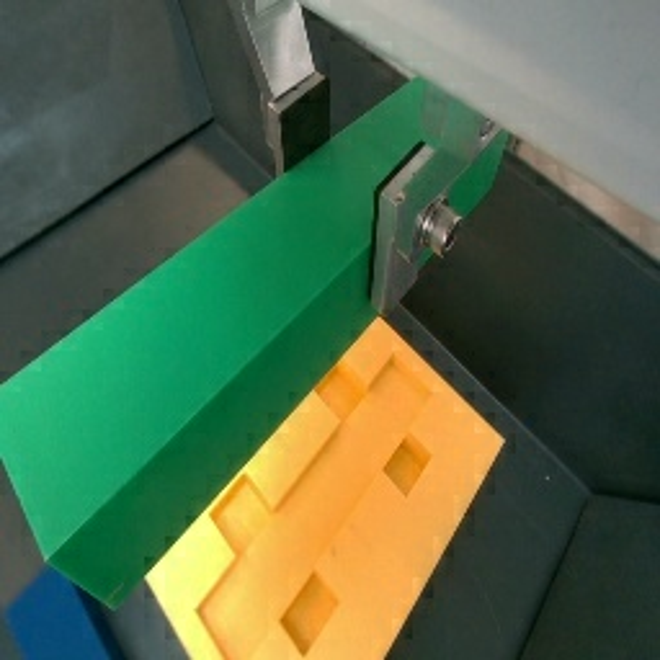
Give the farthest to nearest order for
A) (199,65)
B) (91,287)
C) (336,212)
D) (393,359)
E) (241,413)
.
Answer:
(199,65), (91,287), (393,359), (336,212), (241,413)

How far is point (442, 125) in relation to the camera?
0.115 m

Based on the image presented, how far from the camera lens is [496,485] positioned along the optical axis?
34.6cm

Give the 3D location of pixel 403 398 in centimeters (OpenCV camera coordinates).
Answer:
(6.6, 4.2, 32.9)

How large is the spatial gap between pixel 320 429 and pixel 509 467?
0.177 m

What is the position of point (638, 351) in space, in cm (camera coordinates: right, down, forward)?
(22.2, 1.2, 28.0)

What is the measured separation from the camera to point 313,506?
288 millimetres

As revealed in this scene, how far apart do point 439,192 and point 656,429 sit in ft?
0.922

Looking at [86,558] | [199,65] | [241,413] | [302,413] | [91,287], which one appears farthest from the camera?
[199,65]

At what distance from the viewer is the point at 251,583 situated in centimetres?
26.4

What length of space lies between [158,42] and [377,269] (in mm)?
495

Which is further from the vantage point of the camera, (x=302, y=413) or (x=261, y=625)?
(x=302, y=413)

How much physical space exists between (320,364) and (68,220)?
43.9 centimetres

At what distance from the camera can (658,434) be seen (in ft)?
0.954

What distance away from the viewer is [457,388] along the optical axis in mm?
385

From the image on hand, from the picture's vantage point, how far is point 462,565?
0.317m

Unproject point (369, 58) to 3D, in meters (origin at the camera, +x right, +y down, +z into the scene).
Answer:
(0.042, -0.183, 0.358)

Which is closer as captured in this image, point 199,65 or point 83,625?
point 83,625

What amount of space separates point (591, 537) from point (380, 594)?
184 mm

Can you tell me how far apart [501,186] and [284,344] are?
258mm

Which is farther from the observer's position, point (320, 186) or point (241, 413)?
point (320, 186)

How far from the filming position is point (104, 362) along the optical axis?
0.332 feet

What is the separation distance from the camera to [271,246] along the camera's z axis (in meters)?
0.126
